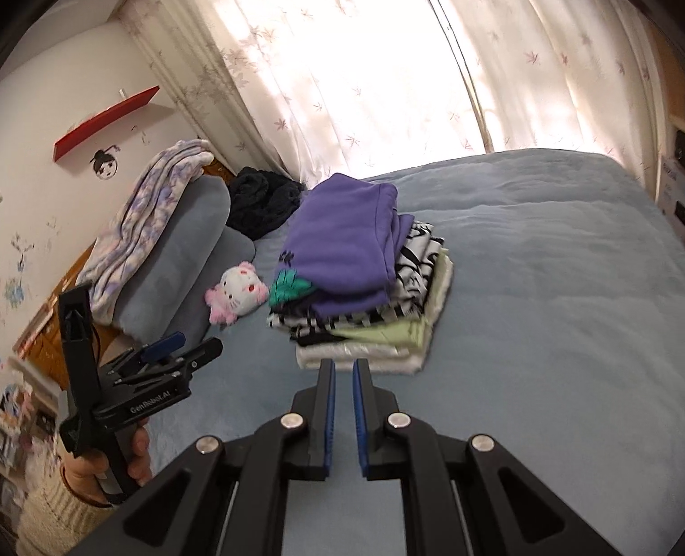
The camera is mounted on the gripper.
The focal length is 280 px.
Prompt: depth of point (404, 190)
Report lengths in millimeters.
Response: 953 mm

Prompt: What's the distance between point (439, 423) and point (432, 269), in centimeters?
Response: 27.5 cm

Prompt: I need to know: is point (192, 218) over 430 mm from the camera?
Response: yep

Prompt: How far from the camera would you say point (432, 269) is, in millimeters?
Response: 496 mm

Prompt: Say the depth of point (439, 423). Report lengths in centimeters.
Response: 36.1 cm

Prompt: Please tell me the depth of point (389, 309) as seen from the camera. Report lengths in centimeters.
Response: 43.6 cm

